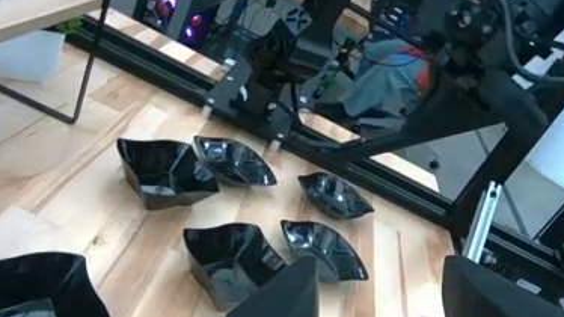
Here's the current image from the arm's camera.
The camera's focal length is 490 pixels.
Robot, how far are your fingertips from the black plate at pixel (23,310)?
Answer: 12.7 inches
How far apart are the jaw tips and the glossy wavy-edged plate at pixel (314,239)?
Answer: 16.6 inches
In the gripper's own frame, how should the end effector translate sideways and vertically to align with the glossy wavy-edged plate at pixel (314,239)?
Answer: left by 1.5 inches / down by 6.6 inches
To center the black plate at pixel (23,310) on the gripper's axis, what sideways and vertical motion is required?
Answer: left by 9.0 inches / down by 5.2 inches
